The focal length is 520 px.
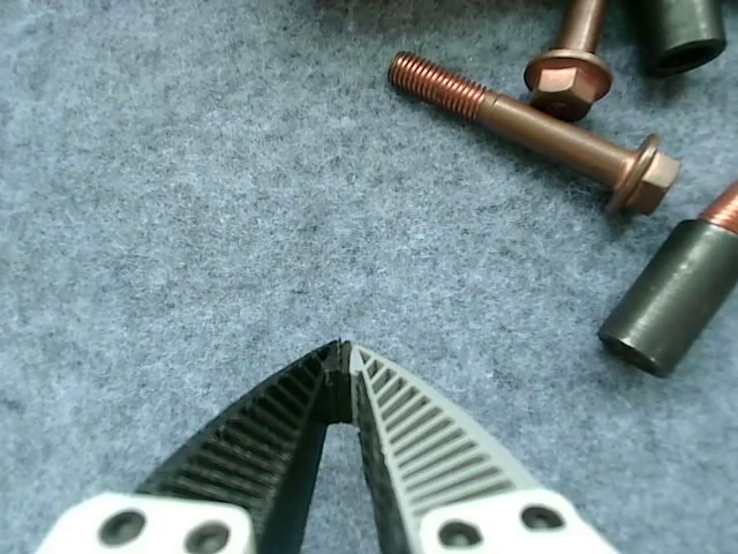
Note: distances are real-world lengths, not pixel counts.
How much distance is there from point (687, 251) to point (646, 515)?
0.06 m

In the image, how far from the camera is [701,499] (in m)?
0.12

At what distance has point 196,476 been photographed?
0.08 m

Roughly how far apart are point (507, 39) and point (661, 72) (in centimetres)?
3.6

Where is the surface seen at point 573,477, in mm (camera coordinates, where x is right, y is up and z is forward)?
(49, -48, 121)

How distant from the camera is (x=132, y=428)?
130mm

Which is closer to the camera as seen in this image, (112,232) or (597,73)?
(597,73)

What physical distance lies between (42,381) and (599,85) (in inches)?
5.93

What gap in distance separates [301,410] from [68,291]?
0.07 m

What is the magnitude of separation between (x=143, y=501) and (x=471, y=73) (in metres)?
0.11

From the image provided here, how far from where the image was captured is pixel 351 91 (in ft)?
0.43

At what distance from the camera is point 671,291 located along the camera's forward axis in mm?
107

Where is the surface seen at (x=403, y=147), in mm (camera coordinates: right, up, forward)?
(10, 31, 130)

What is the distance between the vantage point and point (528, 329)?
0.12 m

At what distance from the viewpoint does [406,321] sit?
0.417ft

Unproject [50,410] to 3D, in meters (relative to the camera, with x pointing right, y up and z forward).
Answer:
(-0.078, -0.035, 0.132)

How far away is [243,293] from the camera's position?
13.0 centimetres

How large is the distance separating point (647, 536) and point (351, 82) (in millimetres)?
128

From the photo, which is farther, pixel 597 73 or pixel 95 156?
pixel 95 156

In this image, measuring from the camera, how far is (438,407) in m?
0.10
